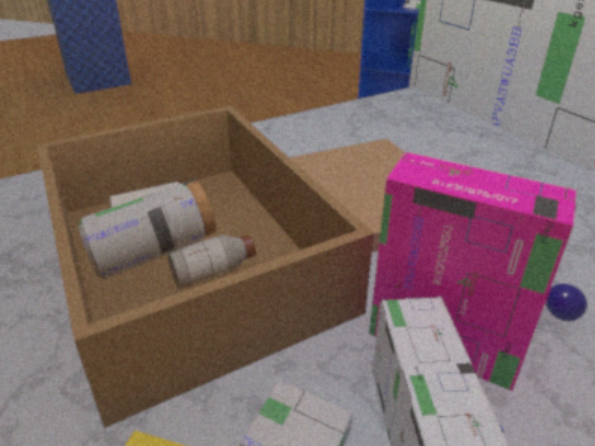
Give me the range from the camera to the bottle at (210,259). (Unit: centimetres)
~59.9 centimeters.
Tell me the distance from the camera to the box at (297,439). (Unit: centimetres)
~43.6 centimeters.
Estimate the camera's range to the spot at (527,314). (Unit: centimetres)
~44.8 centimeters.
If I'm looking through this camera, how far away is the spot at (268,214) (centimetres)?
~74.5 centimeters.
